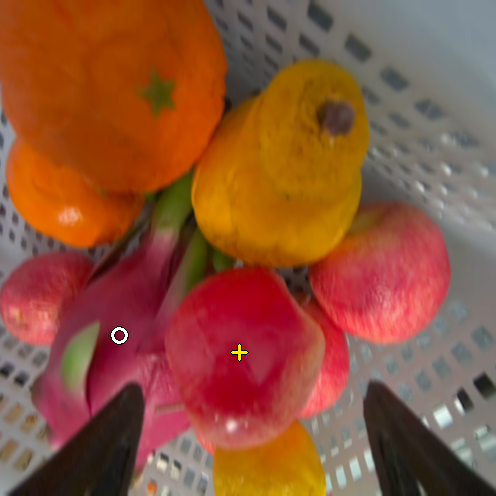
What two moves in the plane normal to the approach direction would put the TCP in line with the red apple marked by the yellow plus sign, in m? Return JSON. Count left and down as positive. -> {"left_m": 0.003, "down_m": -0.019}
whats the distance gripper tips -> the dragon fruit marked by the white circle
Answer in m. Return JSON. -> {"estimate_m": 0.065}
